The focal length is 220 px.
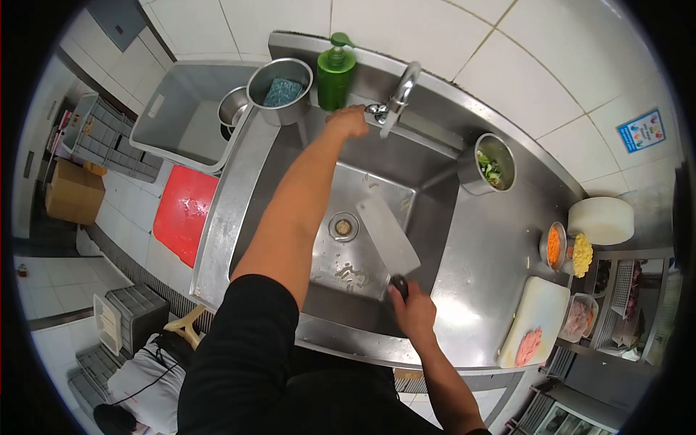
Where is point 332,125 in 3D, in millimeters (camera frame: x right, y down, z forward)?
(-35, -168, 380)

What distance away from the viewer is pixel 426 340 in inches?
14.21

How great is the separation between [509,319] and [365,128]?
0.730 m

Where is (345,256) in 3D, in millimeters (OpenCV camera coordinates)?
(-24, 154, 882)

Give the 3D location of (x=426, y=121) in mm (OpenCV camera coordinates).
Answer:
(205, -263, 544)

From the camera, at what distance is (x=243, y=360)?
14.2 cm

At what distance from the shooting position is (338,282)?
0.856 m

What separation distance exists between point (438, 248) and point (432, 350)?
287mm

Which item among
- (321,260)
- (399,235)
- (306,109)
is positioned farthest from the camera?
(321,260)

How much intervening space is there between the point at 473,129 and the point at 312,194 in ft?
1.635

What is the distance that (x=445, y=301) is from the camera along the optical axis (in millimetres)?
528

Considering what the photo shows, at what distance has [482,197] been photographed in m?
0.568

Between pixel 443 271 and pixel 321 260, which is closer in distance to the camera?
pixel 443 271

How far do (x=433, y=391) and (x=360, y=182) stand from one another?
78.5 cm

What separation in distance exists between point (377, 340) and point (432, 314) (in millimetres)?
183

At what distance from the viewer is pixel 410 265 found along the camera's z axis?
0.477m

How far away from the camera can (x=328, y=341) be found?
0.490 m

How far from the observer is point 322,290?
83.4cm

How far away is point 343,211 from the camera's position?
89.9 centimetres

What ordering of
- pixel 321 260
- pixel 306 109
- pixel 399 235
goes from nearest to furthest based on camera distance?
pixel 399 235
pixel 306 109
pixel 321 260

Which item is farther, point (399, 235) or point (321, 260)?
point (321, 260)

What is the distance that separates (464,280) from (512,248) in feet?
0.724

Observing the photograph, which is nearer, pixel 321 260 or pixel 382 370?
pixel 382 370
